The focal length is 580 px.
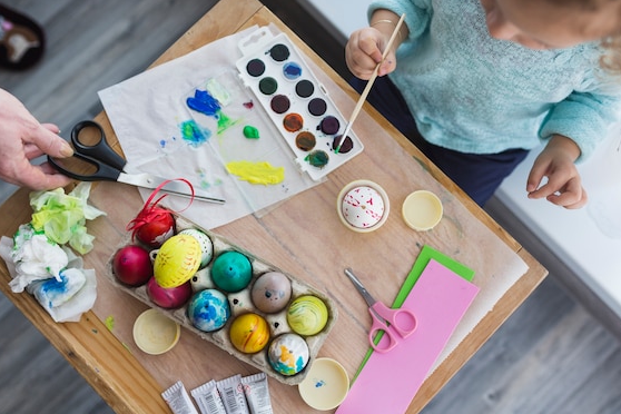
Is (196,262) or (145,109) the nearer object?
(196,262)

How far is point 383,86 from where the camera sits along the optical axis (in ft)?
3.26

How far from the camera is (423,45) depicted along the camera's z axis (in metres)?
0.88

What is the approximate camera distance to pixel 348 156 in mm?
807

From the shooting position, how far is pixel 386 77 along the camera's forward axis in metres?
0.99

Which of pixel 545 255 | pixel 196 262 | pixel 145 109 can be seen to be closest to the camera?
pixel 196 262

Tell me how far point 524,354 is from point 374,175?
74 cm

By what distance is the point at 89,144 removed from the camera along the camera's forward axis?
803 mm

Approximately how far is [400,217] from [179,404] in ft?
1.24

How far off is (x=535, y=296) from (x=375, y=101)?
64cm

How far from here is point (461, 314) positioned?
2.53ft

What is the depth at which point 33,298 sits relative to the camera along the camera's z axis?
75 centimetres

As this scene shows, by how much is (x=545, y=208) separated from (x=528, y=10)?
1.80 ft

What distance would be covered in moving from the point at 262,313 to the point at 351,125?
0.28m

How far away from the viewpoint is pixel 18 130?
0.77 meters

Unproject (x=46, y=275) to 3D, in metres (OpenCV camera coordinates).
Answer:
(-0.34, 0.09, 0.74)

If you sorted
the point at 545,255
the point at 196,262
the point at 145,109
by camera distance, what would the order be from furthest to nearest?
the point at 545,255
the point at 145,109
the point at 196,262

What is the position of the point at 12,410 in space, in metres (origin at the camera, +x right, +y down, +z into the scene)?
(-0.64, 0.43, 1.25)

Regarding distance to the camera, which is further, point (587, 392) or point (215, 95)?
point (587, 392)

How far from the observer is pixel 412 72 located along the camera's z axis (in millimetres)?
894

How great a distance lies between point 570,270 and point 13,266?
920mm

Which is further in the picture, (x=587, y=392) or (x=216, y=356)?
(x=587, y=392)

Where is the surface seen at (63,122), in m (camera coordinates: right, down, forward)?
(-0.58, -0.20, 1.35)
